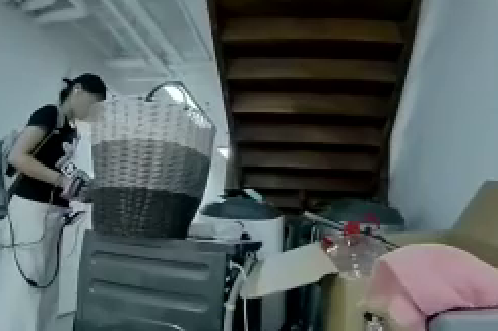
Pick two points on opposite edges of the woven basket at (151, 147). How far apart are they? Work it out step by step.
Actual size ≈ 40.7 cm
Edge pixels: (147, 237), (156, 99)
Size in the image = √((156 - 147)² + (237 - 99)²) = 138 px
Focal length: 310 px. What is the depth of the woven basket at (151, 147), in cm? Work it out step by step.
Distance = focal length · actual size / size in the image = 310 · 40.7 / 138 = 91.4 cm
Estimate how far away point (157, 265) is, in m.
0.874
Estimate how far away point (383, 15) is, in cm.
169.0
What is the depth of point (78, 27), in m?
2.099
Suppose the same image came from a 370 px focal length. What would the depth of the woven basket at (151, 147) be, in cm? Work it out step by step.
Distance = focal length · actual size / size in the image = 370 · 40.7 / 138 = 109.1 cm
